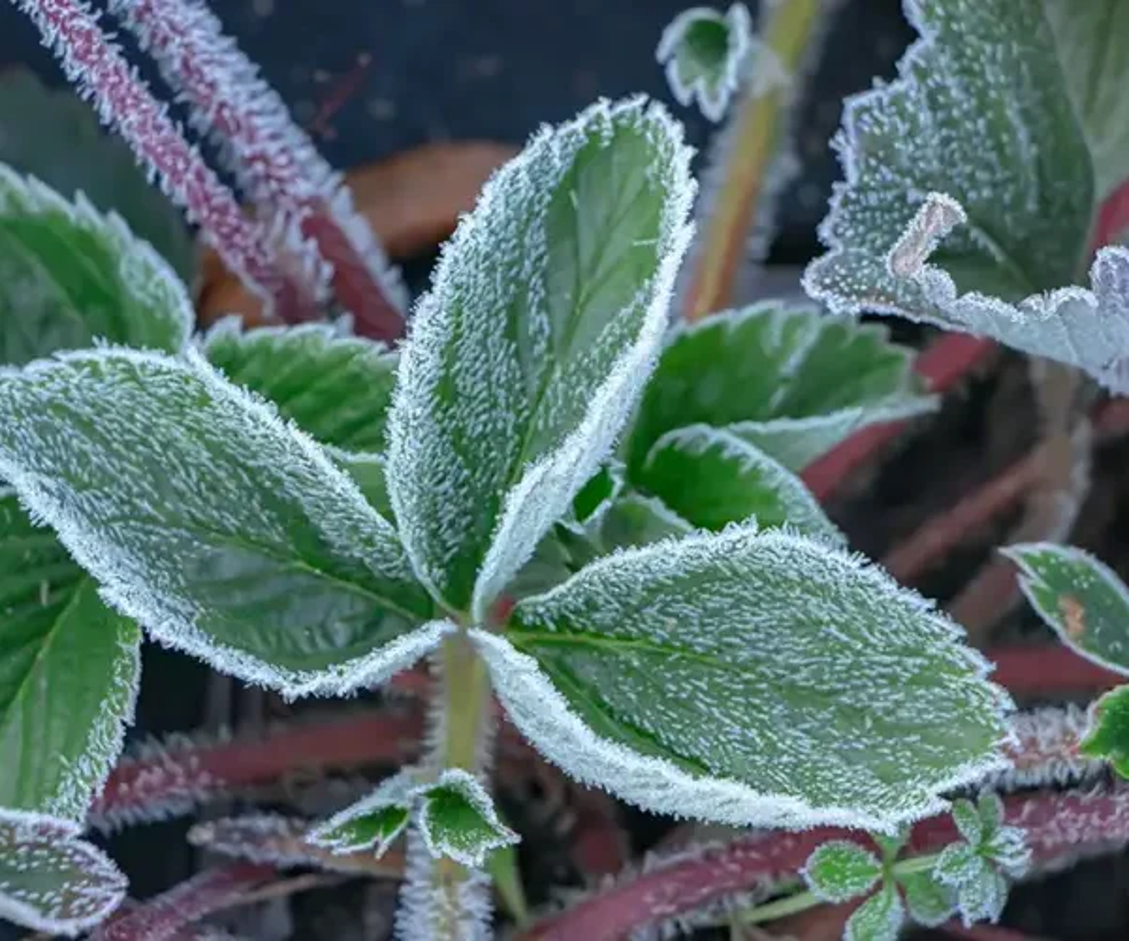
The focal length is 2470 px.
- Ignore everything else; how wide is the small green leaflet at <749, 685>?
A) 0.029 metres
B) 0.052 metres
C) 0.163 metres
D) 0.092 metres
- A) 0.029 metres
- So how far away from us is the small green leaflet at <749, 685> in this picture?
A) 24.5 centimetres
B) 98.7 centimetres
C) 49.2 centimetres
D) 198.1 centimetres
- A) 24.5 centimetres
